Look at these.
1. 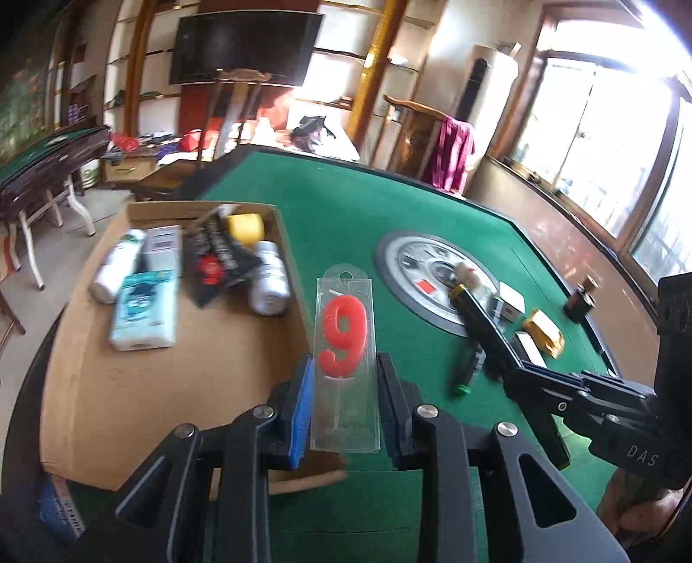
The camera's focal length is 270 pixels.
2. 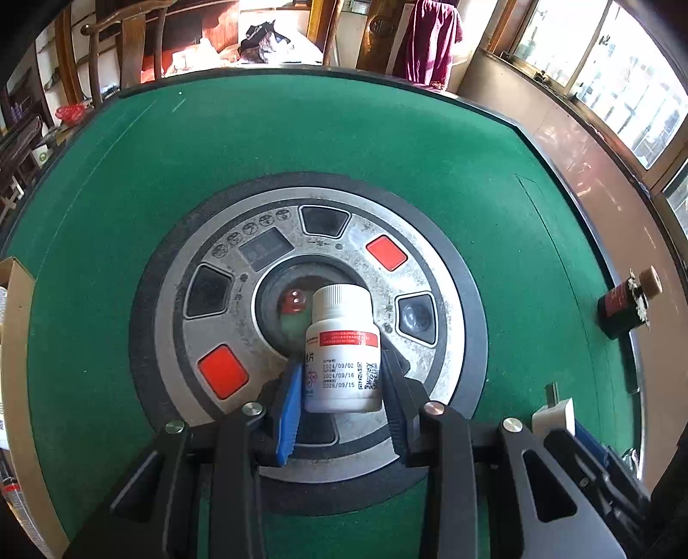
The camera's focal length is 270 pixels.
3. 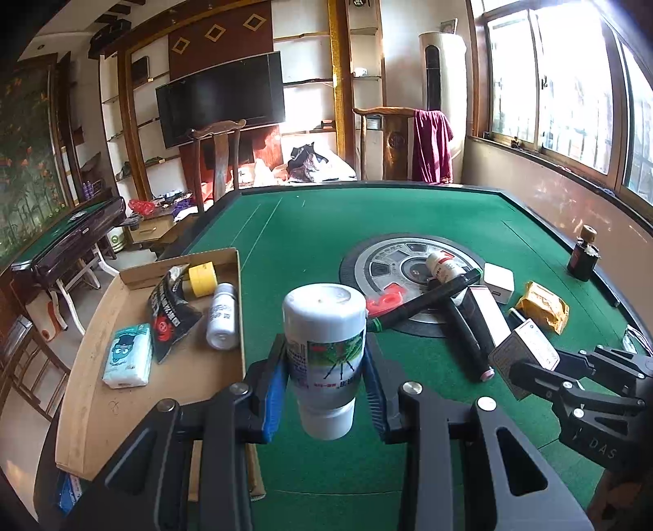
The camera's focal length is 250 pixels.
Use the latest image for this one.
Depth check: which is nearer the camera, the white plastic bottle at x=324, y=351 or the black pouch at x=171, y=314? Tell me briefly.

The white plastic bottle, I think.

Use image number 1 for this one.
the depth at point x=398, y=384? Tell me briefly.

Around 9.7 cm.

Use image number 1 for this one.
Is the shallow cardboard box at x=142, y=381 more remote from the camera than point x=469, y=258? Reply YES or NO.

NO.

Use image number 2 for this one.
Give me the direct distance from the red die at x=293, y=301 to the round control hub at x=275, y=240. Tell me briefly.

Around 4.3 cm, point to point.

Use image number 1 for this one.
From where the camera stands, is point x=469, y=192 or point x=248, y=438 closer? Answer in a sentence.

That would be point x=248, y=438.

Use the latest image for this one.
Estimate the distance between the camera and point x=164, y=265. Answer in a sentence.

The camera is 30.8 cm from point x=164, y=265.

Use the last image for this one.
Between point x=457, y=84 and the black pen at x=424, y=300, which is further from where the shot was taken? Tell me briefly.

Looks like point x=457, y=84.

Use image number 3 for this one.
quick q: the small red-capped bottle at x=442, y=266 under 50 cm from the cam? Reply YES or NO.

YES.

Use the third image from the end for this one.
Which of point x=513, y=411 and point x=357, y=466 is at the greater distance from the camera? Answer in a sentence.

Point x=513, y=411, it's more distant.

